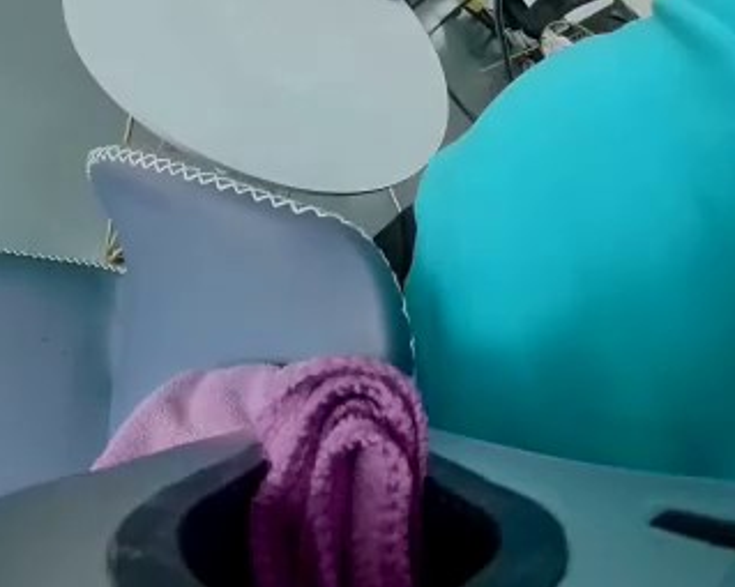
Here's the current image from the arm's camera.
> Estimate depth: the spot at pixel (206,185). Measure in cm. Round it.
16 centimeters
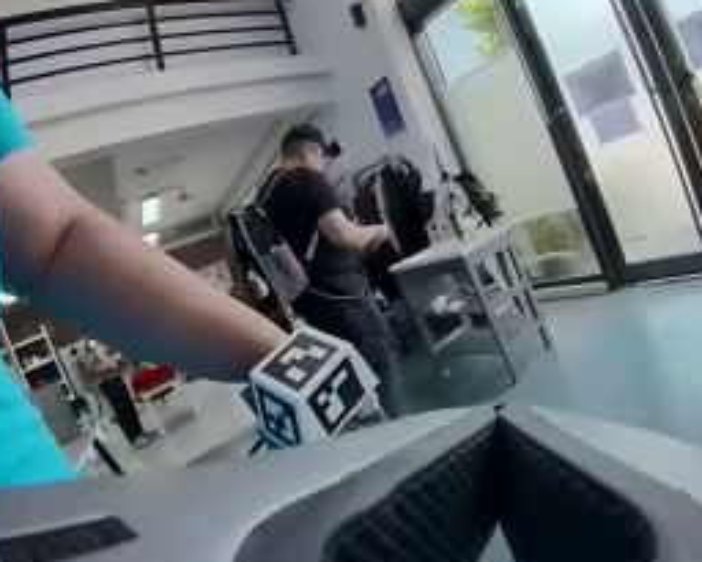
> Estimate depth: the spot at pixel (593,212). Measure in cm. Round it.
246 centimeters
